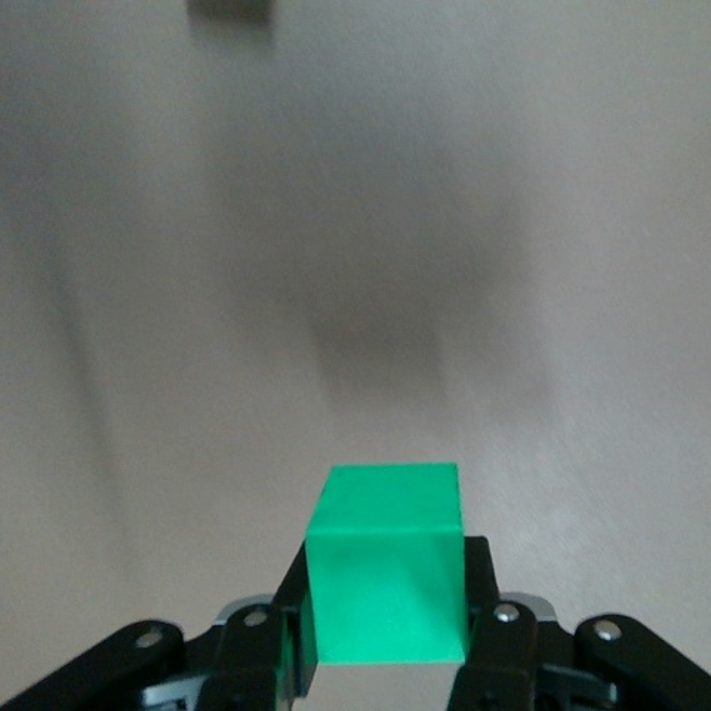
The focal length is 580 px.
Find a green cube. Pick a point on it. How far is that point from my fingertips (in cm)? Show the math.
Where the fingertips would meet: at (395, 566), depth ≈ 16.4 cm
Green cube: at (387, 576), depth ≈ 12.4 cm
Ahead = object depth - fingertip depth = 12.4 - 16.4 = -4.0 cm
Right of the fingertips ≈ 0.1 cm
Down from the fingertips ≈ -1.2 cm
Total distance = sqrt(ahead^2 + right^2 + down^2) = sqrt((-4.0)^2 + 0.1^2 + (-1.2)^2) = 4.2 cm
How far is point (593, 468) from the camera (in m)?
0.24
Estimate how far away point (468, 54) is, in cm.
22.9
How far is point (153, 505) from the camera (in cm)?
25.4
